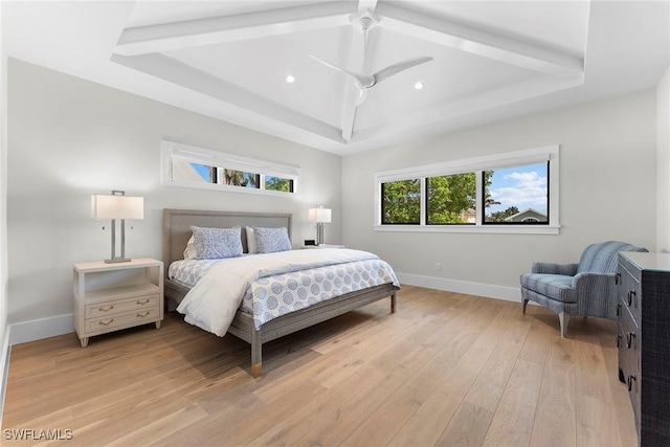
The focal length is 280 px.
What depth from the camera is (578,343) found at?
262cm

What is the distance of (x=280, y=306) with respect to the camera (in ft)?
7.43

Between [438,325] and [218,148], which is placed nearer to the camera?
[438,325]

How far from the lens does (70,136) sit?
2.88m

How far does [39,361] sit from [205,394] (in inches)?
61.1

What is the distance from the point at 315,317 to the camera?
2588mm

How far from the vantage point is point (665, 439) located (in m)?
1.21

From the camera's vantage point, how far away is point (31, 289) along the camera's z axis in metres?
2.68

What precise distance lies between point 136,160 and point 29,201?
1002 millimetres

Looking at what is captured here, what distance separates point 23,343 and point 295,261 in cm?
256

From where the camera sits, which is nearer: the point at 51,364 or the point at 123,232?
the point at 51,364

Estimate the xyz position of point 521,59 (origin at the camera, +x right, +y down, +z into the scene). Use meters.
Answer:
(1.83, -1.61, 2.76)

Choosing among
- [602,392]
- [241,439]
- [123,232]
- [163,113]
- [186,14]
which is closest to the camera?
[241,439]

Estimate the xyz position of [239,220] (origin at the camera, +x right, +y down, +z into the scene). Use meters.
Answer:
(-1.43, -0.05, 4.21)

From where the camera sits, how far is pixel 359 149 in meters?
5.53

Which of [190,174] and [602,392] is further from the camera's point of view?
[190,174]

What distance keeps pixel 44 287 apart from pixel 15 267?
286mm

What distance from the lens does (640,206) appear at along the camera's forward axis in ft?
10.3

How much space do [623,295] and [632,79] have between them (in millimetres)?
2534

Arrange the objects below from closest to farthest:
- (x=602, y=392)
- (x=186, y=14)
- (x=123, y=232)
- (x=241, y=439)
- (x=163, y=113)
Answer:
1. (x=241, y=439)
2. (x=602, y=392)
3. (x=186, y=14)
4. (x=123, y=232)
5. (x=163, y=113)

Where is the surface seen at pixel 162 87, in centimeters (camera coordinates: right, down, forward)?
(-192, -152, 315)

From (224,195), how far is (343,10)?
282 centimetres

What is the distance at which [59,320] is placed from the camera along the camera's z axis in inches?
110
